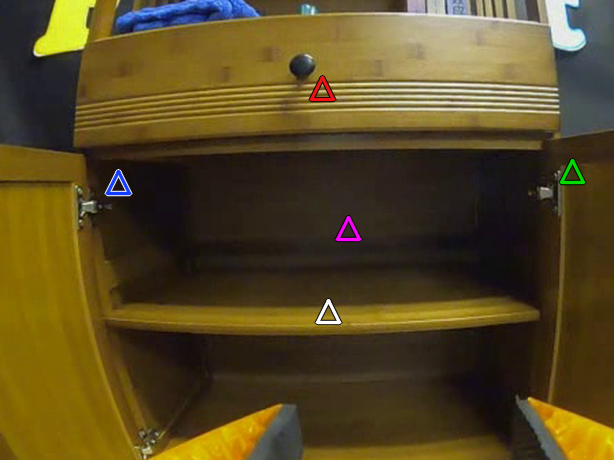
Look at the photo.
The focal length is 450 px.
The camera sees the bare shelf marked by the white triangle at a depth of 53.0cm.
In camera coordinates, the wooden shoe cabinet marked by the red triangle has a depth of 43.5cm.
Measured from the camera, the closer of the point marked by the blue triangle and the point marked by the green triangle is the point marked by the green triangle.
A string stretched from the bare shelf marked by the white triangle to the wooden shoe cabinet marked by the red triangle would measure 29.8cm.
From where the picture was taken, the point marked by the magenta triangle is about 84.0cm away.
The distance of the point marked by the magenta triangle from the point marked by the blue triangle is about 44.2cm.
